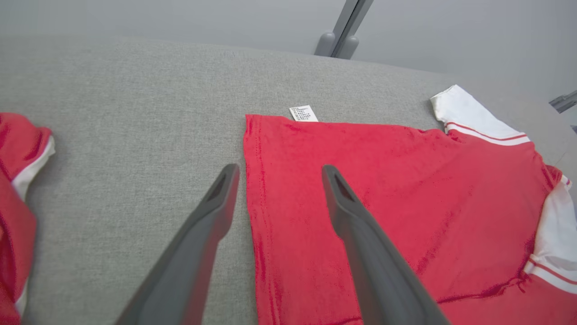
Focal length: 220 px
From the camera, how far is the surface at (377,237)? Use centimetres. I'd estimate 7.1 centimetres.
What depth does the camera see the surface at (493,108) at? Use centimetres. 35.7 centimetres, roughly.
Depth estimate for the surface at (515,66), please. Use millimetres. It's 693 millimetres away.
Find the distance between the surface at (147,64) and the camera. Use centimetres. It's 25.4 centimetres away.
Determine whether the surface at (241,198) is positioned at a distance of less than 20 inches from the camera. yes
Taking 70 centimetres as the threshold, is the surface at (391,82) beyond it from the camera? no
